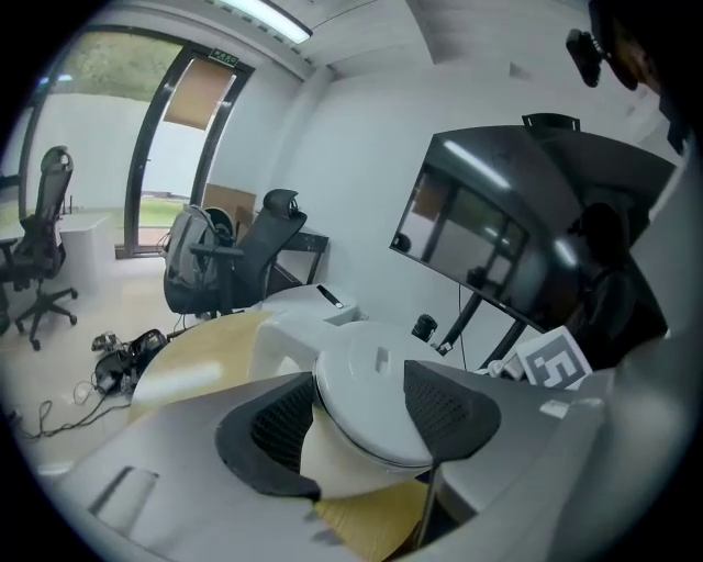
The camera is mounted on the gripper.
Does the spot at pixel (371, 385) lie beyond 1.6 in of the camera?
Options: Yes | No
Yes

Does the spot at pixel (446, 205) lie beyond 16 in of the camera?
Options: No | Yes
Yes

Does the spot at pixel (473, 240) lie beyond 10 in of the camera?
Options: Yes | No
Yes

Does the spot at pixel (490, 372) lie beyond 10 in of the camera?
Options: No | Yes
No

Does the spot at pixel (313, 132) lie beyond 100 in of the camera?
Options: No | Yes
No

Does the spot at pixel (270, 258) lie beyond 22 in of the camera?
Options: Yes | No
Yes

